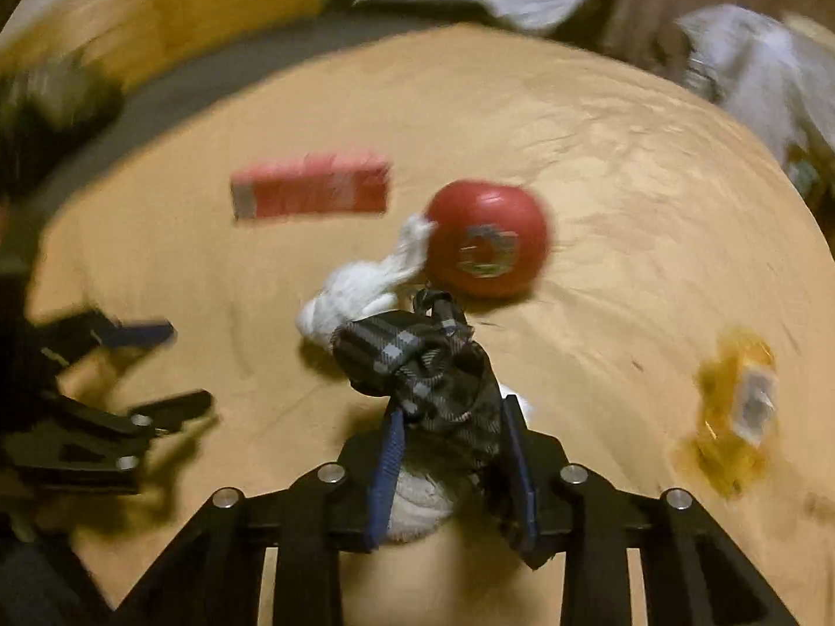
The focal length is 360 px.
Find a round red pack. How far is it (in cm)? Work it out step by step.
Location: (490, 244)
Opposite edges: (430, 238), (548, 238)
Apparent span = 548 - 430 = 118 px
Real span ~ 6.5 cm
Distance from the camera = focal length * real span / apparent span = 360 * 6.5 / 118 = 19.8 cm
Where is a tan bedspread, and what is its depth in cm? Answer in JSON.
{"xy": [684, 234], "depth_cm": 29.5}
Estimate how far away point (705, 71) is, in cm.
111.0
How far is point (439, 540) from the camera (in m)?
0.139
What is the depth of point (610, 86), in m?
0.599
